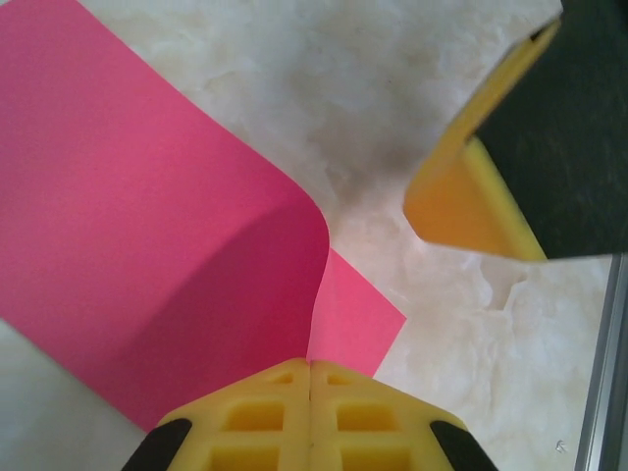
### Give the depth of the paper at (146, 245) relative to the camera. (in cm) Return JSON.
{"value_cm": 13.9}

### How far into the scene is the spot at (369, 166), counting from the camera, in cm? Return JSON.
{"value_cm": 18.8}

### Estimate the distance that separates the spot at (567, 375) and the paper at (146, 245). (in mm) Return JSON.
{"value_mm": 216}

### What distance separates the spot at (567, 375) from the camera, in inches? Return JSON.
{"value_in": 7.9}

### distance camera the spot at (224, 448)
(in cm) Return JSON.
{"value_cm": 5.8}

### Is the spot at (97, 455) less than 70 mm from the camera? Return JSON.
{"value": false}

